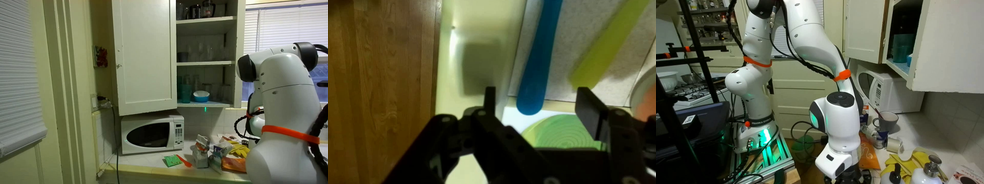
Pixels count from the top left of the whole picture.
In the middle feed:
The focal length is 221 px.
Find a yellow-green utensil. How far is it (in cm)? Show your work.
Position in the image: (617, 36)
Opposite edges: (612, 19), (630, 32)
Apparent size = √((630 - 612)² + (32 - 19)²) = 22 px
Actual size ≈ 1.7 cm
Depth = focal length × actual size / apparent size = 221 × 1.7 / 22 = 17.1 cm
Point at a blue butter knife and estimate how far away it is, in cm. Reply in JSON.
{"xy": [546, 33], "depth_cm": 16.0}
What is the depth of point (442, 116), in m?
0.12
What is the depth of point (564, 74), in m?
0.18
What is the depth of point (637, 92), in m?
0.19
